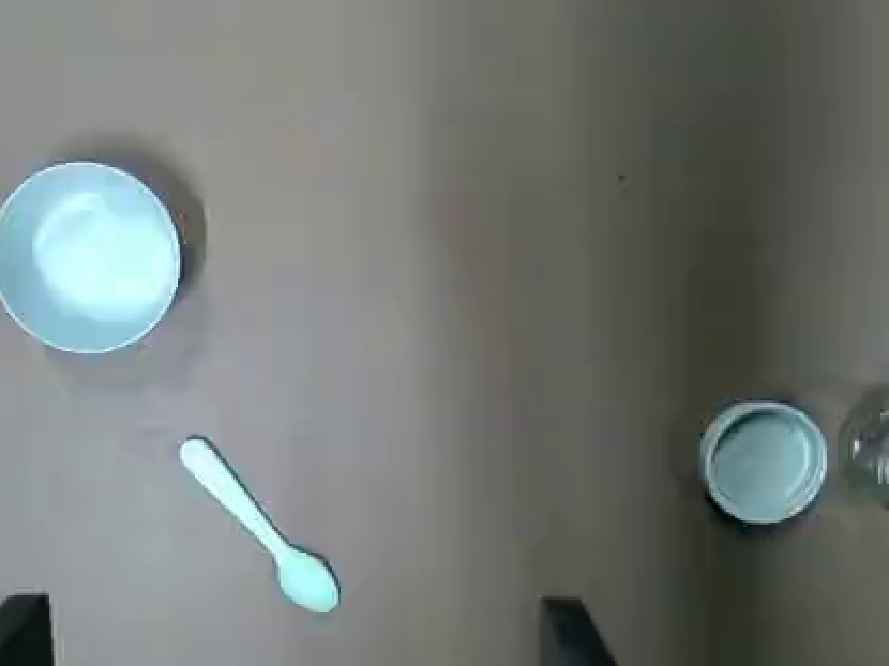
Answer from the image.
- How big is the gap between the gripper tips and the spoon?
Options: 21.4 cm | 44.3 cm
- 44.3 cm
